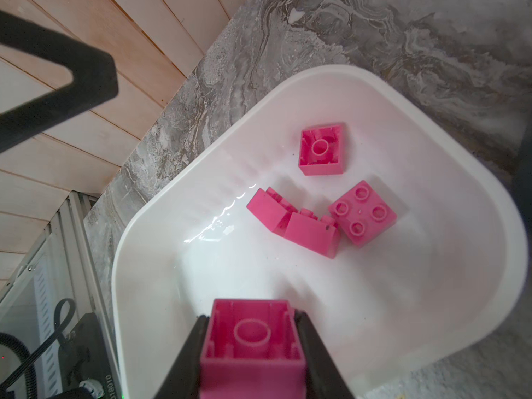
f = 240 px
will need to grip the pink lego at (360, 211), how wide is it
approx. 3.2 cm
